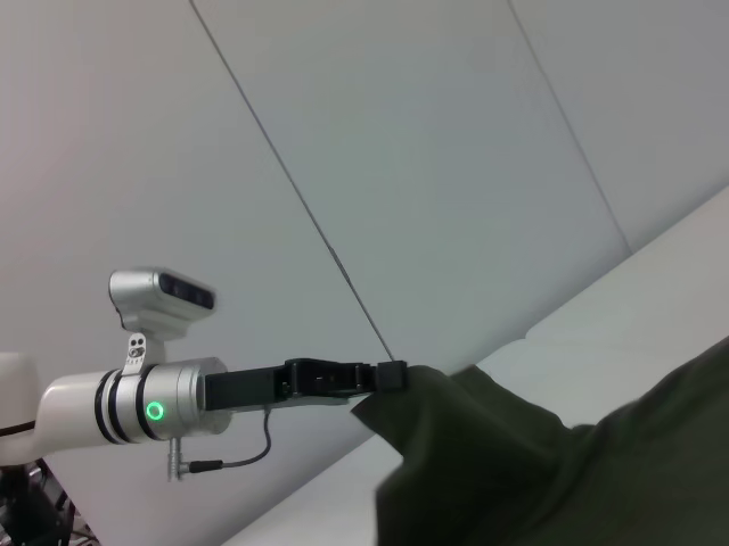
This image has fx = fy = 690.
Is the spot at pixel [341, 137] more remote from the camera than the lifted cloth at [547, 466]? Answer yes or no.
yes
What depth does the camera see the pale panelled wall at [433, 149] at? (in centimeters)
88.8 cm
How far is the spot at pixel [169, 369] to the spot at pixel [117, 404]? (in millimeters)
38 mm
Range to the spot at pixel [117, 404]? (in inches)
17.9 in
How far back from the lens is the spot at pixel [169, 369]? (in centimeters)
46.5 cm
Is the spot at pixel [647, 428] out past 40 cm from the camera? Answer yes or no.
yes
